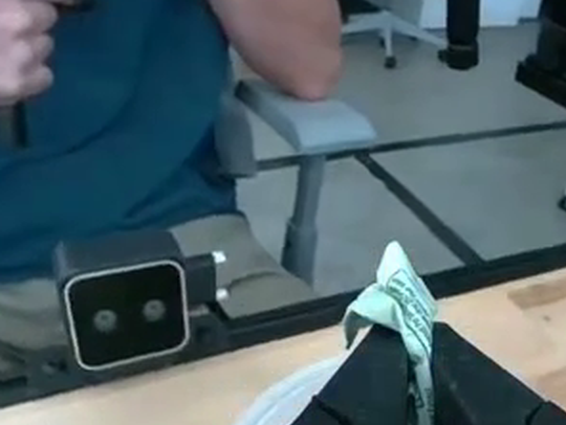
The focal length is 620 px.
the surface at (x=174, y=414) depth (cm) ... 24.3
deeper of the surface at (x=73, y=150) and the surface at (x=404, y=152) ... surface at (x=404, y=152)
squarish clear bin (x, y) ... Not in view
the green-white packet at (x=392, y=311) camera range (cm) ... 9.9
